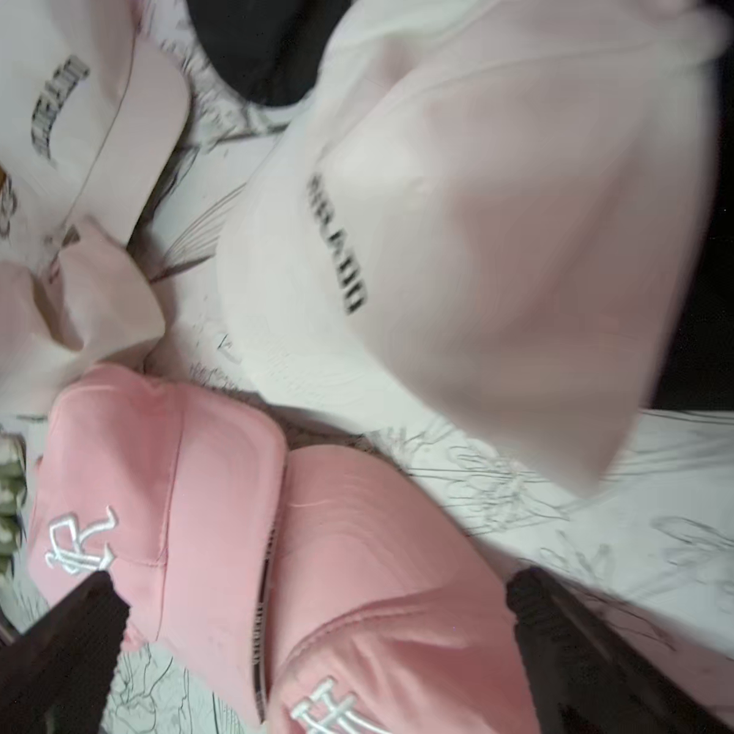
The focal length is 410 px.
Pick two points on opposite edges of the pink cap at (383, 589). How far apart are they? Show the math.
Actual size ≈ 10.1 cm
Edges: (271, 589), (504, 589)
Apparent size = 504 − 271 = 233 px
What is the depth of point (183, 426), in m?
0.257
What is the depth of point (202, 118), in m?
0.301
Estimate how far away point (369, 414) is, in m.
0.219
